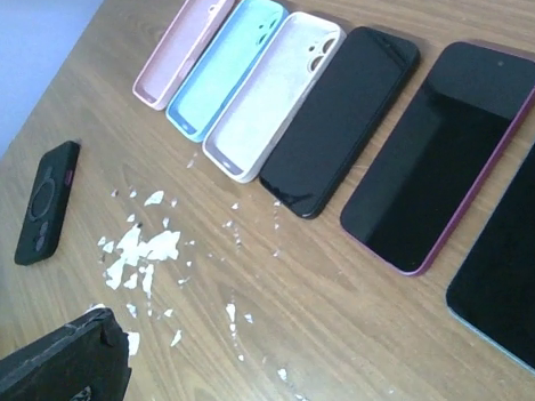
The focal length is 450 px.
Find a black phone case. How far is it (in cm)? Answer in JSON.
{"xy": [38, 245], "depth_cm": 50.3}
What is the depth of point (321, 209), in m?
0.314
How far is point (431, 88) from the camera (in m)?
0.291
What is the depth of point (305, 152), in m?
0.335
